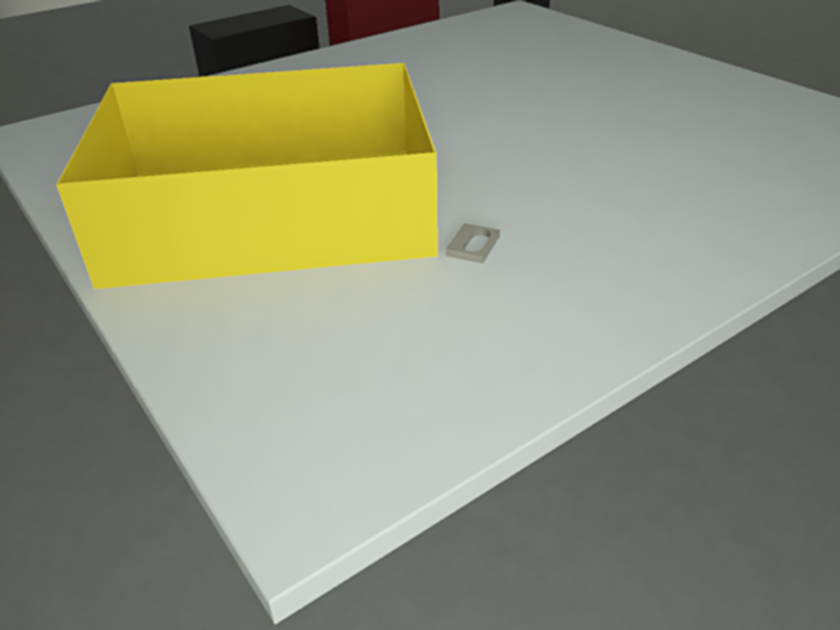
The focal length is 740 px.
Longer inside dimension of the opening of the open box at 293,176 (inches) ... 15.1 in
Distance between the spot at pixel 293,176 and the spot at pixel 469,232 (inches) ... 8.9 in
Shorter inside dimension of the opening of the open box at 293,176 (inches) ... 11.1 in
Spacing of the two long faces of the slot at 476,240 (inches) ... 0.9 in
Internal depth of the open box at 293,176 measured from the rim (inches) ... 5.0 in
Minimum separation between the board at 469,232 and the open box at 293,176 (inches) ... 0.4 in
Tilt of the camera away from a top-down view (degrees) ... 52°
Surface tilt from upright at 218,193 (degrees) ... 0°
